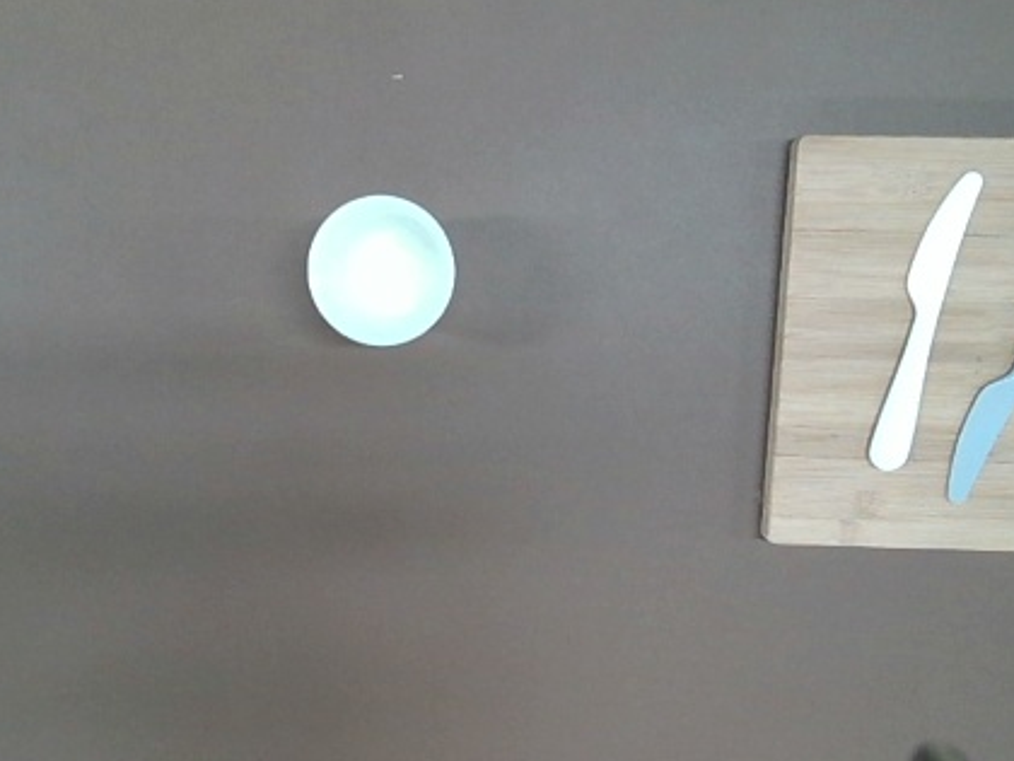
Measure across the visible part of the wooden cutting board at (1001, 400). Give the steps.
Actual span ~ 23.7 cm
Opposite edges: (999, 549), (1007, 140)
Span in the image = sqrt((1007 - 999)**2 + (549 - 140)**2) = 409 px
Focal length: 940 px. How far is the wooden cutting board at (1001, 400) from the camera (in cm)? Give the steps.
Distance = focal length * actual span / span in the image = 940 * 23.7 / 409 = 54.5 cm
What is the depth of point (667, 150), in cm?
54.0
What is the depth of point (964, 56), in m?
0.522
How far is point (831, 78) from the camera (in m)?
0.528
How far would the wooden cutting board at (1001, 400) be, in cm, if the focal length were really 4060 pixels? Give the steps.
Distance = focal length * actual span / span in the image = 4060 * 23.7 / 409 = 235.3 cm
